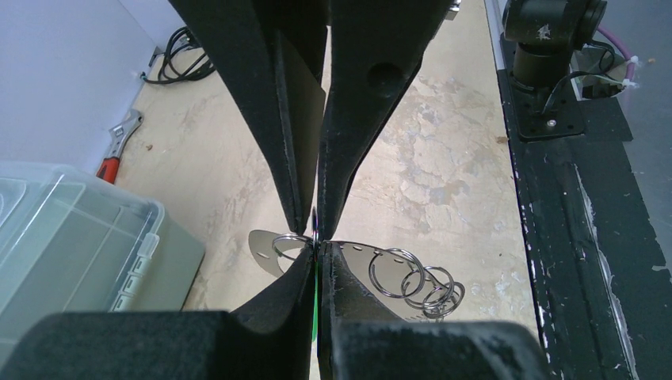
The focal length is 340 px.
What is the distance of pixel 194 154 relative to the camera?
0.58 metres

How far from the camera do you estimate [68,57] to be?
62.9cm

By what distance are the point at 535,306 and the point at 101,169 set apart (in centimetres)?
70.1

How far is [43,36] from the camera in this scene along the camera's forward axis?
23.29 inches

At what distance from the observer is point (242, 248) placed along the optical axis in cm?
46.1

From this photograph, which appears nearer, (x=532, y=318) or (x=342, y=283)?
(x=342, y=283)

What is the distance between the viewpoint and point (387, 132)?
0.49 m

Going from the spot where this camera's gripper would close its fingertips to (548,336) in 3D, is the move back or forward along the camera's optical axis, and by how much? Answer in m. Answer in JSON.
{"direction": "forward", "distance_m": 0.165}

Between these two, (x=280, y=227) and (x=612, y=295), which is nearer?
(x=612, y=295)

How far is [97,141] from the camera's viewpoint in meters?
0.67

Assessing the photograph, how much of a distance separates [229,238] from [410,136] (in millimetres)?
290

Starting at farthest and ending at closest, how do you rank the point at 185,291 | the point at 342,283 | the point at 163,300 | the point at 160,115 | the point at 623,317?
the point at 160,115 → the point at 185,291 → the point at 163,300 → the point at 623,317 → the point at 342,283

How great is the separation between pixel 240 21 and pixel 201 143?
0.57 metres

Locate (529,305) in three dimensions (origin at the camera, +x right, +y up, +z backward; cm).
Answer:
(18.5, -11.1, -33.2)

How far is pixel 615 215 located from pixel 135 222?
49.9 cm

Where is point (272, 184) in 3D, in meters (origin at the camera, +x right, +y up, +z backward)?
(-0.101, 0.012, -0.500)

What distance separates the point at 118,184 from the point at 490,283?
0.62 m

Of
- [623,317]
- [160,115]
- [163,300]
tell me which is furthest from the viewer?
[160,115]

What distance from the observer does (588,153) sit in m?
0.38

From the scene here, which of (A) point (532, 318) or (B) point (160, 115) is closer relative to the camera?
(A) point (532, 318)

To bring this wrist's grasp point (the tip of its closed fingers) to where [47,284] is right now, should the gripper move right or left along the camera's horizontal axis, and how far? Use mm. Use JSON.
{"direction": "left", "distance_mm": 245}

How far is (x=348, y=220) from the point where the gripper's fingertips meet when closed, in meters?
0.29

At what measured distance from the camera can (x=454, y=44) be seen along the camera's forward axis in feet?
1.76

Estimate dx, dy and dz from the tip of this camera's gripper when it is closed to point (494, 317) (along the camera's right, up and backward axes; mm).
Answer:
(160, -100, -187)

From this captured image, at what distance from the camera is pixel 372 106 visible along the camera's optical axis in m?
0.08

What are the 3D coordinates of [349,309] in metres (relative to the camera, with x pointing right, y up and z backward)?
(0.002, -0.027, -0.080)

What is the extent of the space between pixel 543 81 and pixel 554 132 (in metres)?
0.07
